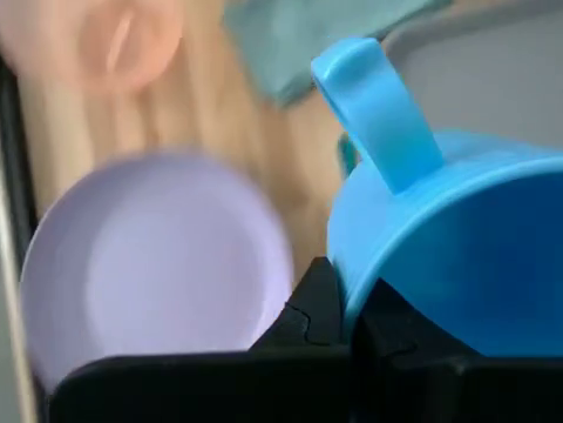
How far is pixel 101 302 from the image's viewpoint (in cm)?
39.1

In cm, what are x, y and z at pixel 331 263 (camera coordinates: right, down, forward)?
(1.4, 1.4, 10.2)

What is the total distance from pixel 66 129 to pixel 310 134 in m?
0.263

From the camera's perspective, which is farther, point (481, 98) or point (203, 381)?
point (481, 98)

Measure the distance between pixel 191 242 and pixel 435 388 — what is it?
1.185ft

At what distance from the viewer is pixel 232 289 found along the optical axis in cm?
37.6

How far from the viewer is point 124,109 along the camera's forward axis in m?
0.423

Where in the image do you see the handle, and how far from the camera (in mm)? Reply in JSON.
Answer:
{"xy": [377, 108], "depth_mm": 76}

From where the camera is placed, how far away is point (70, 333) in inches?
15.01

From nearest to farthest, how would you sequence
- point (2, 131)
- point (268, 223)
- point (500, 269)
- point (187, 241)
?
point (500, 269), point (268, 223), point (187, 241), point (2, 131)

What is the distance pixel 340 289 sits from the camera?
0.280ft

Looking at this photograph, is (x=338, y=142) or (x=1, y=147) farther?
(x=1, y=147)

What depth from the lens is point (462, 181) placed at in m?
0.066

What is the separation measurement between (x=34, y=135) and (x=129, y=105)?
108 millimetres

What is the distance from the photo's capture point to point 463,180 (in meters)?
0.067

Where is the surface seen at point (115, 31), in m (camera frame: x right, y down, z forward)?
(-0.184, -0.201, 0.440)

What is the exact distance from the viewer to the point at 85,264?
39.8 centimetres

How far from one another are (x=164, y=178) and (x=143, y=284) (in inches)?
4.28
